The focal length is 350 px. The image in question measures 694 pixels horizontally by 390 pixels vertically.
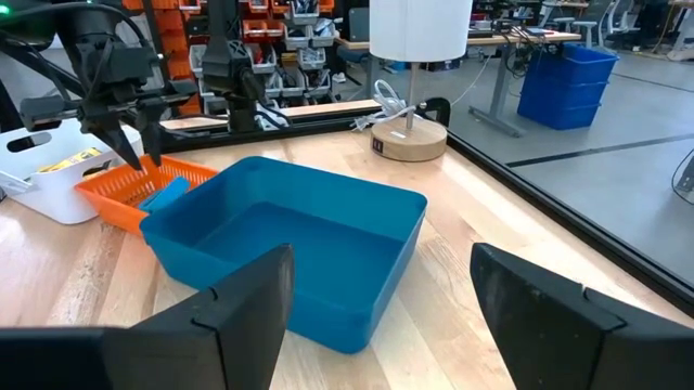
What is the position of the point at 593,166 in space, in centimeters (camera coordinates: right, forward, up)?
(170.8, 243.5, 21.5)

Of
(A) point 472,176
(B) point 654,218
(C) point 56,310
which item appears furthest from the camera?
(B) point 654,218

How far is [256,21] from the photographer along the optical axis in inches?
79.86

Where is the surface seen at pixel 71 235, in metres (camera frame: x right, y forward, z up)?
(-0.348, 0.435, -0.048)

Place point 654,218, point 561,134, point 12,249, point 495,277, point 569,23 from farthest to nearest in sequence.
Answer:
point 569,23 > point 561,134 > point 654,218 > point 12,249 > point 495,277

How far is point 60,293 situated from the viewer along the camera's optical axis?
0.357 metres

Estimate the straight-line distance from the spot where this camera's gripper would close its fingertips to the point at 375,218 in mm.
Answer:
323

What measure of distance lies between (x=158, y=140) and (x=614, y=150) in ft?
10.412

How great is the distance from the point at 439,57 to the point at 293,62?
186.5cm

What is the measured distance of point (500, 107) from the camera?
303.0 centimetres

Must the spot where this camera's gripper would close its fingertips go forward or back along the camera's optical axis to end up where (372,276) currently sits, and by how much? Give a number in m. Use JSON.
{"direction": "forward", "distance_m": 0.270}

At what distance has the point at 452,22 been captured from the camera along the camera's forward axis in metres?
0.500

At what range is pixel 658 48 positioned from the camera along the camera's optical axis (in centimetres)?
458.9

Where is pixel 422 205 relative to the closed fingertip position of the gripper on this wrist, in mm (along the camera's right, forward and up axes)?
(70, 279, 9)

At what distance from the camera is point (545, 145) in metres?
2.729

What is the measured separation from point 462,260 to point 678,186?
103.34 inches

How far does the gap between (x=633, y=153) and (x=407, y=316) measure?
3.117 m

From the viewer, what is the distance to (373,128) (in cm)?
65.0

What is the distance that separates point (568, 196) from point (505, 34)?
4.184 ft

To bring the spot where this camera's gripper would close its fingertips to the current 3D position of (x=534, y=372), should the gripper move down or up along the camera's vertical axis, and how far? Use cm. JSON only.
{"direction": "down", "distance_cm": 2.0}

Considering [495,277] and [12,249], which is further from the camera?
[12,249]

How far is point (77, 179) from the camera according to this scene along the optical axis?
1.421ft

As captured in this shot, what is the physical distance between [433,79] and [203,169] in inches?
156.00

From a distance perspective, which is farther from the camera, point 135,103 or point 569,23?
point 569,23

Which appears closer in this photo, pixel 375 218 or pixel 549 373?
pixel 549 373

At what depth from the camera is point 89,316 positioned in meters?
0.333

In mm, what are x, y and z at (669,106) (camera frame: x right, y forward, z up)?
(3212, 3492, 907)
